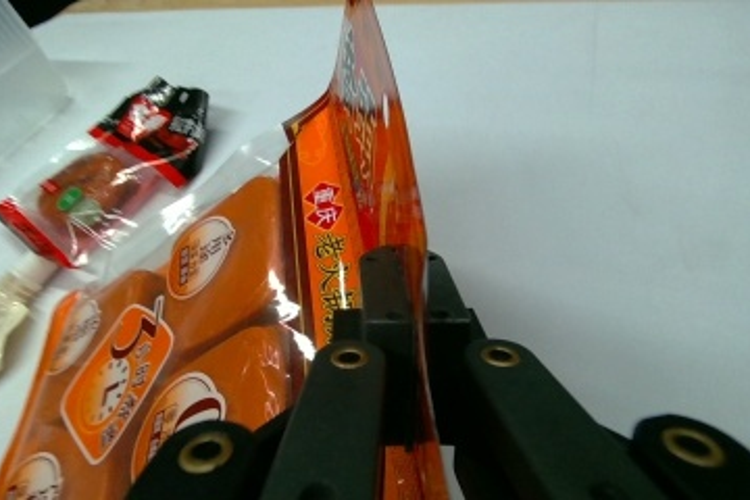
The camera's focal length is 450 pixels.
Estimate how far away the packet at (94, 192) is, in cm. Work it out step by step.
Physical size: about 14.4 cm
Edge pixels: (29, 246), (207, 102)
Size in the image = sqrt((207 - 29)^2 + (246 - 102)^2) = 229 px
Depth = focal length * physical size / size in the image = 450 * 14.4 / 229 = 28.3 cm
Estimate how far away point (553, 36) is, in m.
0.300
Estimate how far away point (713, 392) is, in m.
0.155
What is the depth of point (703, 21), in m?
0.272
